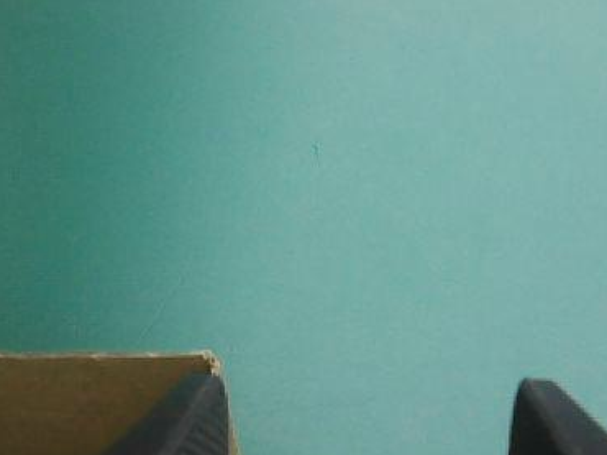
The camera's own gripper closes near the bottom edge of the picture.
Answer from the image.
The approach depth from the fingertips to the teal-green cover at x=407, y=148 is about 35.1 cm.
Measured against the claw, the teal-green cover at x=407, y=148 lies right.
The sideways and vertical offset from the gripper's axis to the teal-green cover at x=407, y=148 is 2.5 cm to the right and 5.3 cm down.
